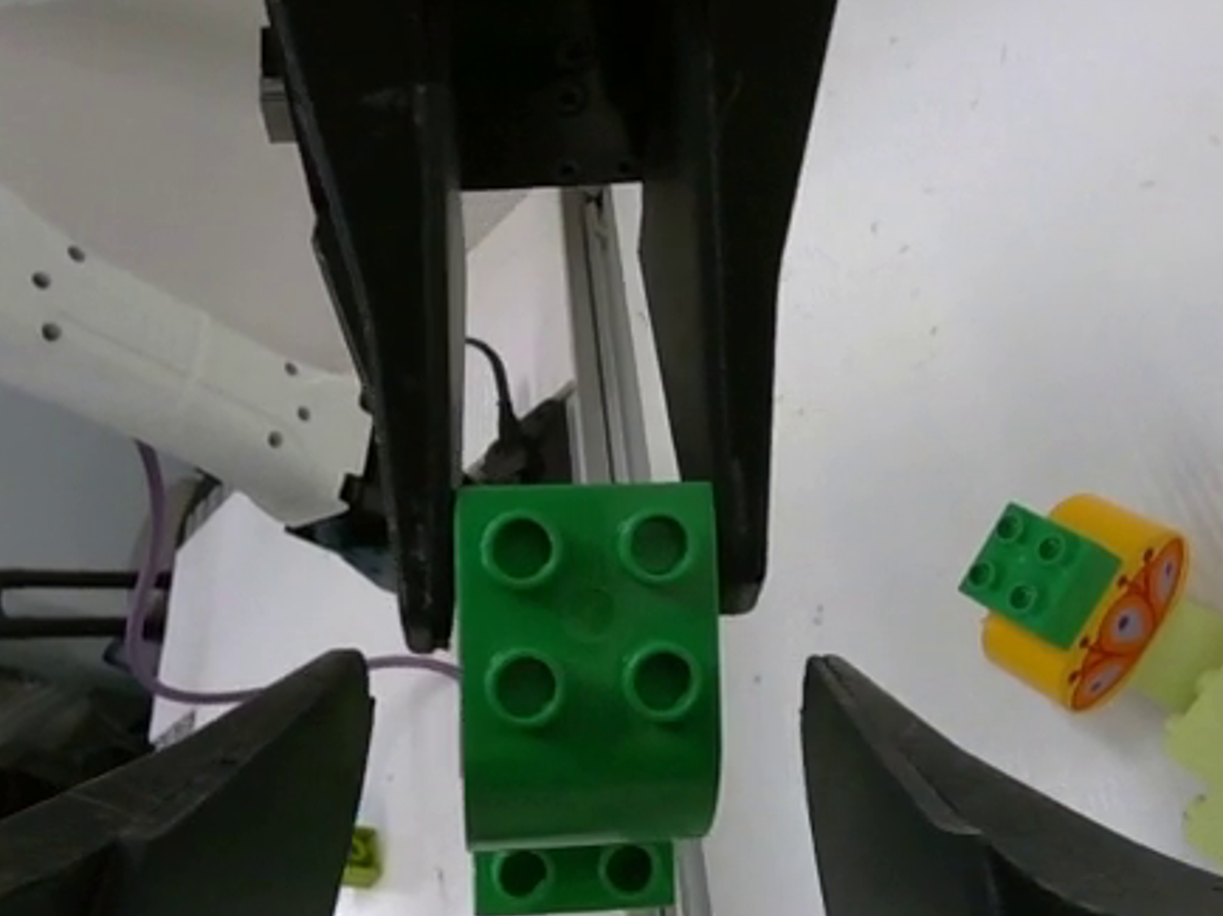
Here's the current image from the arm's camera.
the green brick at <1041, 576> est. width ... 3.6 centimeters
